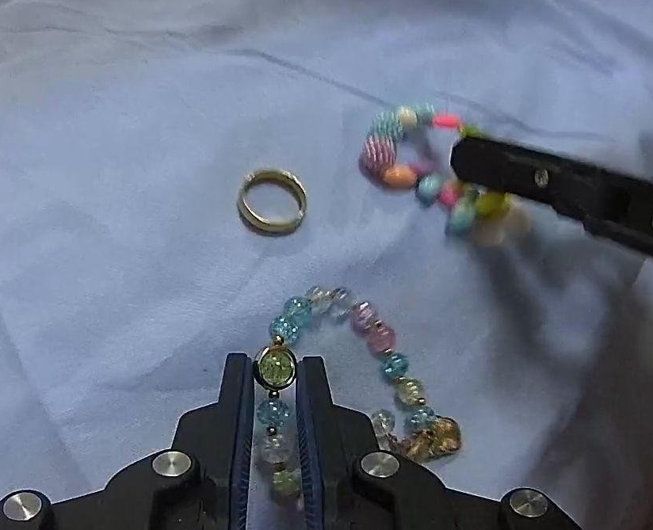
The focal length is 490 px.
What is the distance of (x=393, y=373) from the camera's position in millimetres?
149

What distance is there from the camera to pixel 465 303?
170 mm

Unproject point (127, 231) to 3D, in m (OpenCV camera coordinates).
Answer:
(-0.062, -0.010, 0.144)

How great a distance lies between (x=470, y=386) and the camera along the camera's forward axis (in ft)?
0.510

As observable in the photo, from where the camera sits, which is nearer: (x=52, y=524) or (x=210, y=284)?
(x=52, y=524)

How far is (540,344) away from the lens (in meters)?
0.170

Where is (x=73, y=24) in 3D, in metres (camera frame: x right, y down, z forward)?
(-0.109, -0.106, 0.175)

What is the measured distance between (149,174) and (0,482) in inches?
4.26

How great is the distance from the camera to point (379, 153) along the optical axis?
0.182 meters

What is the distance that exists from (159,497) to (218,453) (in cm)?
1.6

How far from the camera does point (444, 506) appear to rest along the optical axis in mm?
71

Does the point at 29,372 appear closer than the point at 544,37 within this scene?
Yes

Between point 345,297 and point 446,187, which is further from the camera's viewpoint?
point 446,187

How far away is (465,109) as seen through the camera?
8.51 inches

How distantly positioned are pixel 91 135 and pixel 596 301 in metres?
0.212

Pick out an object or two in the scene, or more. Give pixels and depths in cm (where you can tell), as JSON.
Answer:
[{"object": "blue sheet", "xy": [58, 122], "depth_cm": 15.3}, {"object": "glass-bead bracelet", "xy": [359, 375]}, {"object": "ring", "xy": [272, 201]}]

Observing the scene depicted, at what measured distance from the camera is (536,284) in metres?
0.182

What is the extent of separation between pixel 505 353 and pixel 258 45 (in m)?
0.161
